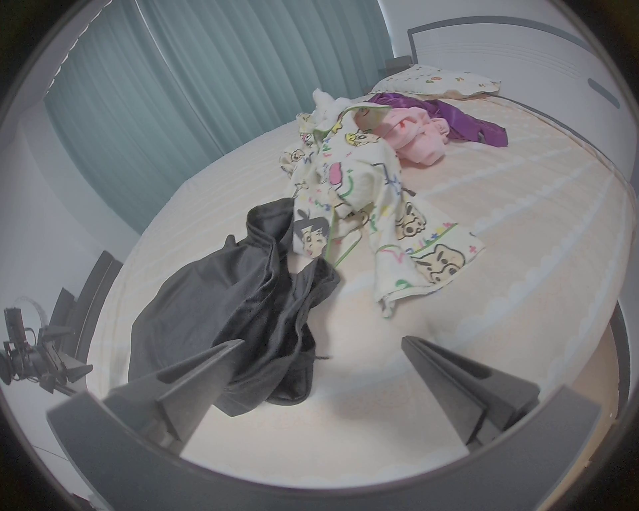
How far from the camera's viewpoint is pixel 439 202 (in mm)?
174

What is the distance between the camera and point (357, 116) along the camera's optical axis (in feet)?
0.600

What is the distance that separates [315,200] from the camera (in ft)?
0.561

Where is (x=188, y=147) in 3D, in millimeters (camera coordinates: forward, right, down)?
(1151, -1164, -971)

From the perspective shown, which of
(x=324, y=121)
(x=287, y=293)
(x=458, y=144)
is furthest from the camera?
(x=458, y=144)

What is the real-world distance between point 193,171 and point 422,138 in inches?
73.92

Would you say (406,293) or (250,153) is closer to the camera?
(406,293)

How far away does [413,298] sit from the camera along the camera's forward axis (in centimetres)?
12.7

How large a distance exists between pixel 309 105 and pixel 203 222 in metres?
1.383

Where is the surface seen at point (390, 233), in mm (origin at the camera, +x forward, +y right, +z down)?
(140, 61, -19)

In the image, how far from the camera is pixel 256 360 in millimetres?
116

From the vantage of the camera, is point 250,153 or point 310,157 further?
point 250,153

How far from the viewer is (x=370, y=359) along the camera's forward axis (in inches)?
4.41

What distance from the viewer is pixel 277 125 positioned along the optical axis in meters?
1.209

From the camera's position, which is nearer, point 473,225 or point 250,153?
point 473,225

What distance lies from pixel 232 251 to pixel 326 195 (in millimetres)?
128

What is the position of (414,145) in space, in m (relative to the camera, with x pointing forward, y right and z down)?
(0.196, 0.133, -0.153)

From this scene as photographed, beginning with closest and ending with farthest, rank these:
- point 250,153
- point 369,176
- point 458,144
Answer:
point 369,176 < point 458,144 < point 250,153

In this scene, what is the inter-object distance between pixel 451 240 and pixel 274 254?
0.559 ft

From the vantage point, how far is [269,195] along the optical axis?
12.57 inches

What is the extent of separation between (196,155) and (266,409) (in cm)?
186.7

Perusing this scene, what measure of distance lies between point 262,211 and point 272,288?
80 mm

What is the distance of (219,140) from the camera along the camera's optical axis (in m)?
1.189
